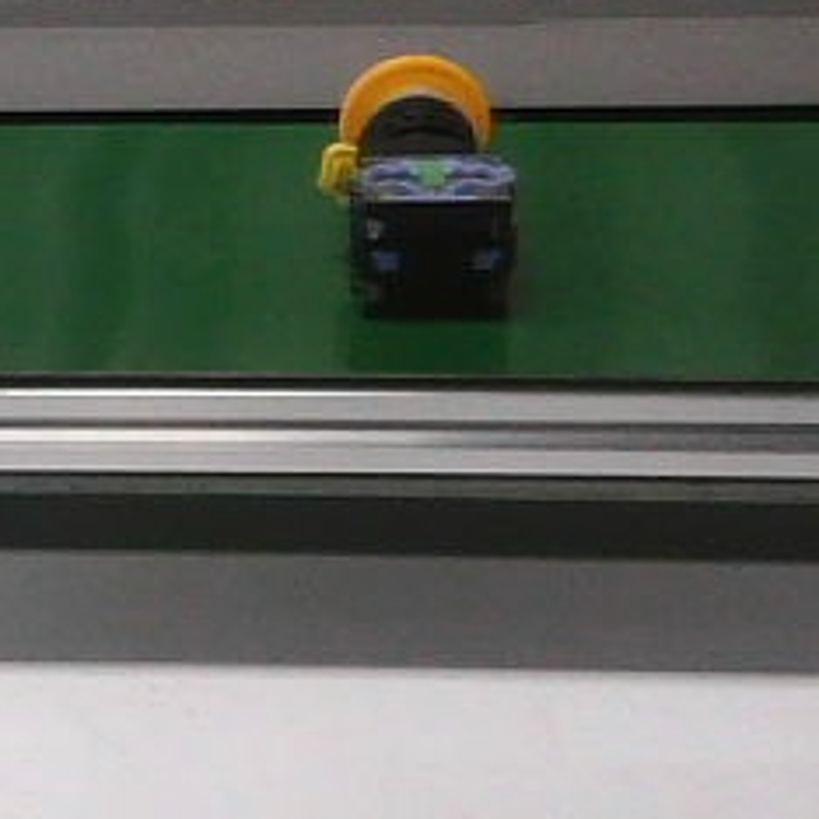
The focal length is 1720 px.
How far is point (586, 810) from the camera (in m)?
0.335
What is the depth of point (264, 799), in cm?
34.0
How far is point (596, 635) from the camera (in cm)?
38.5
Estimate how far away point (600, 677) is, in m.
0.372
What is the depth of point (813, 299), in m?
0.383
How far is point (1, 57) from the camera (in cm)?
69.2
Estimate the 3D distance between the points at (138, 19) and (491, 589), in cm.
35.1
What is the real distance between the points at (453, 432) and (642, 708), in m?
0.071
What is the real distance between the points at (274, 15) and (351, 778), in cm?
39.7
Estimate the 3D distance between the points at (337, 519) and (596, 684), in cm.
8.5
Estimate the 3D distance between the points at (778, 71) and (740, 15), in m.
0.029
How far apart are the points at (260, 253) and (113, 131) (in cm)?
8.9
